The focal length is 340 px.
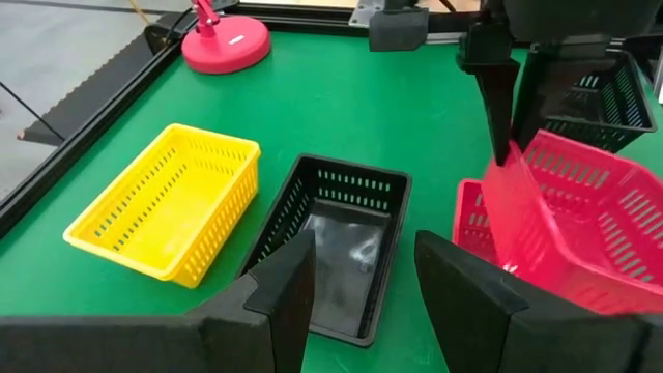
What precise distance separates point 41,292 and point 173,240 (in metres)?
0.127

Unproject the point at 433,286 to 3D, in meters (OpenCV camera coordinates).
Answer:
(0.026, 0.026, 0.088)

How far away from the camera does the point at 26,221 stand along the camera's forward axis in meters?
0.368

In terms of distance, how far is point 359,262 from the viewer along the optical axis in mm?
309

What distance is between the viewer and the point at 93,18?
2488mm

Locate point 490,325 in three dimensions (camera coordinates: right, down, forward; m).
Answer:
(0.029, 0.025, 0.062)

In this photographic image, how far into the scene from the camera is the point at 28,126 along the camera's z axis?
1800mm

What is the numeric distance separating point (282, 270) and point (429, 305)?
4.3 centimetres

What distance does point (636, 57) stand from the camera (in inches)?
18.90

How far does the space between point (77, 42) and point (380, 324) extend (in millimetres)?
2912

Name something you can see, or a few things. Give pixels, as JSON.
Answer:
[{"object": "black mesh basket", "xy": [337, 244]}]

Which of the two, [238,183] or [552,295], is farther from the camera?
[238,183]

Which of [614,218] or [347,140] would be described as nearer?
[614,218]

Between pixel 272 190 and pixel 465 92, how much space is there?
11.53 inches

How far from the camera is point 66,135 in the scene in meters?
1.682

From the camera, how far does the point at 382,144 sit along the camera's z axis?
0.407 m

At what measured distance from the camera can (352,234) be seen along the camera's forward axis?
328mm

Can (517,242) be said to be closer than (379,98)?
Yes
